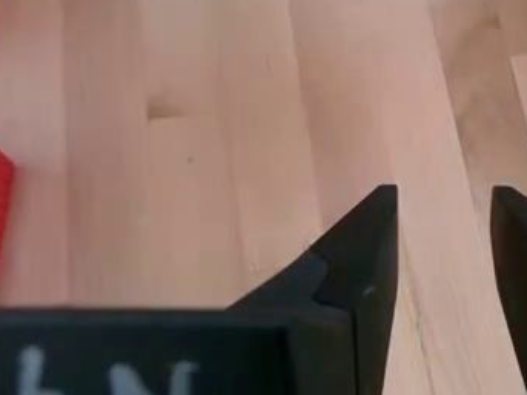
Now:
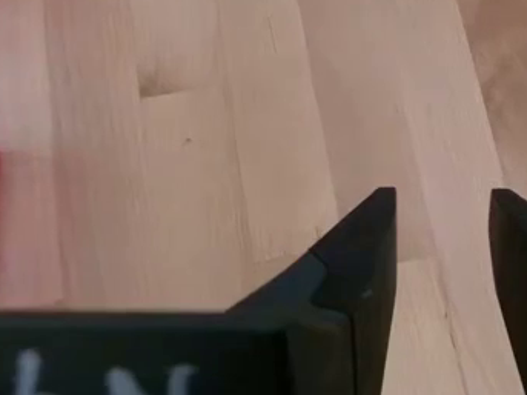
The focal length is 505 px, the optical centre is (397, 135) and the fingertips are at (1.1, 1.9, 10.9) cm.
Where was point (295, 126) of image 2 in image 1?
[287, 150]
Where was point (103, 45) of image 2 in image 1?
[115, 71]
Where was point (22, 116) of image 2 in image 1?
[38, 133]
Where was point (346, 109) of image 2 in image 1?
[333, 136]
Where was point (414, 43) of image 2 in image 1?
[396, 78]
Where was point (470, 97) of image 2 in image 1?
[445, 128]
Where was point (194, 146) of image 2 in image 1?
[195, 165]
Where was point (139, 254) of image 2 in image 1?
[139, 261]
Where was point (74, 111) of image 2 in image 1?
[86, 130]
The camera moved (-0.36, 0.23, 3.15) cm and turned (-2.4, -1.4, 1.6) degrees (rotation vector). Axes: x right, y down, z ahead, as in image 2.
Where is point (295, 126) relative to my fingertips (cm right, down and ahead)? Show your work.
Match in image 1: (287, 150)
Lens distortion: small
Without the rotation = (287, 150) rotated by (2.4, 1.4, -1.6) degrees = (300, 132)
Parallax in y = 132 − 126 = 6 px, too small to triangulate
Depth by eye ≈ 27.4 cm
Right of the camera = (x − centre x) × depth ÷ focal length = (295 − 397) × 27.4 ÷ 505 = -5.5 cm
Down from the camera = (y − centre y) × depth ÷ focal length = (126 − 135) × 27.4 ÷ 505 = -0.5 cm
From the fingertips = (right, down, depth) − fingertips = (-5.5, -0.5, 27.4) − (1.1, 1.9, 10.9) = (-6.6, -2.4, 16.5) cm
If I closed now, would that point be between the fingertips? no
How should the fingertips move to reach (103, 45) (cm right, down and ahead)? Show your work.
Match in image 1: (115, 71)
Lens distortion: small
Without the rotation = (115, 71) rotated by (2.4, 1.4, -1.6) degrees = (127, 58)
Parallax in x = 127 − 103 = 24 px
Pixels from centre = 127 − 397 = -270 px
Depth = (focal length × move right − pixels from centre × move ahead) ÷ parallax = (505 × (-0.36) − (-270) × 3.15) ÷ 24 = (-181.8 − (-850.5)) ÷ 24 = 668.7 ÷ 24 = 27.9 cm
Right of the camera ≈ -16.5 cm
Down from the camera ≈ -5.0 cm
From the fingertips = (right, down, depth) − fingertips = (-16.5, -5.0, 27.9) − (1.1, 1.9, 10.9) = (-17.6, -6.9, 17.0) cm
If I closed now, would that point be between the fingertips? no
